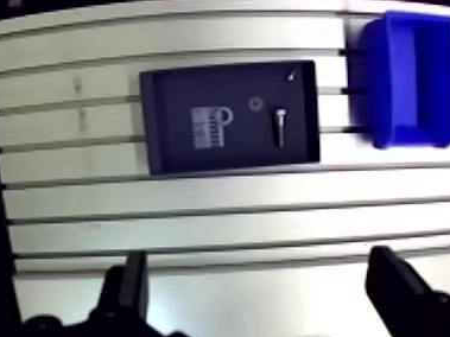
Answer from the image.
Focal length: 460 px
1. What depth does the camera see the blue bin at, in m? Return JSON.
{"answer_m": 0.529}
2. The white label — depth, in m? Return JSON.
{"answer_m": 0.553}
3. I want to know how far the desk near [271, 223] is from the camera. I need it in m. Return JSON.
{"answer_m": 0.589}
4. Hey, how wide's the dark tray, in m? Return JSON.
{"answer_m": 0.128}
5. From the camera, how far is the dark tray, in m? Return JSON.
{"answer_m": 0.542}
